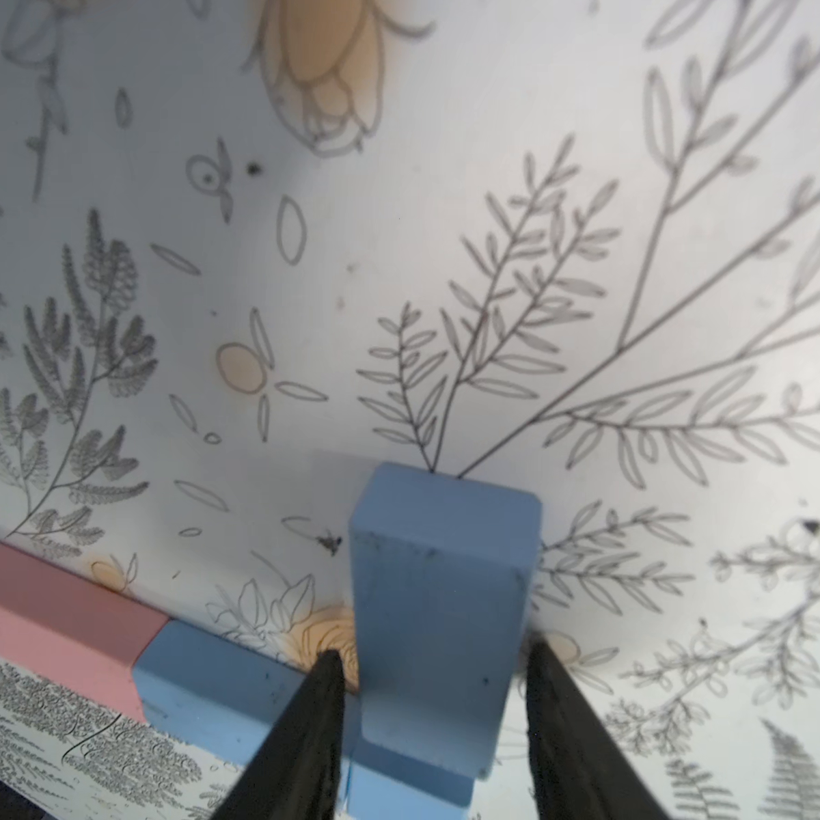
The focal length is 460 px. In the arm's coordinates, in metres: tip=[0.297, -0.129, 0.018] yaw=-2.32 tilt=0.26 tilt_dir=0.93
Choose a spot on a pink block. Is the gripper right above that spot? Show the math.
Pink block: at (51, 624)
Spot straight below the gripper: (429, 667)
Error right in the picture ≈ -0.101 m
Error up in the picture ≈ -0.013 m, ignoring height (the point only appears above the landing spot because of the viewpoint)
Picture right, in the arm's axes = (cos(yaw), sin(yaw)) = (cos(-2.32), sin(-2.32)) = (-0.681, -0.732)
Picture up, in the arm's axes = (-sin(yaw), cos(yaw)) = (0.732, -0.681)
Move = error right · picture right + error up · picture up = -0.101 · (-0.681, -0.732) + (-0.013) · (0.732, -0.681) = (0.059, 0.083) m
Target = tip + move = (0.297, -0.129) + (0.059, 0.083) = (0.356, -0.046) m
Length of the move = √(0.059² + 0.083²) = 0.102 m
Lined up (within 0.02 m)? 0.102 ≥ 0.02, so no
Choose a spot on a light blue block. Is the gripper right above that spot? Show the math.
Light blue block: at (440, 603)
Spot straight below the gripper: (429, 667)
Error right in the picture ≈ 0.004 m
Error up in the picture ≈ 0.028 m
Picture right, in the arm's axes = (cos(yaw), sin(yaw)) = (cos(-2.32), sin(-2.32)) = (-0.681, -0.732)
Picture up, in the arm's axes = (-sin(yaw), cos(yaw)) = (0.732, -0.681)
Move = error right · picture right + error up · picture up = 0.004 · (-0.681, -0.732) + 0.028 · (0.732, -0.681) = (0.018, -0.022) m
Target = tip + move = (0.297, -0.129) + (0.018, -0.022) = (0.315, -0.151) m
Length of the move = √(0.018² + (-0.022)²) = 0.028 m
Lined up (within 0.02 m)? 0.028 ≥ 0.02, so no
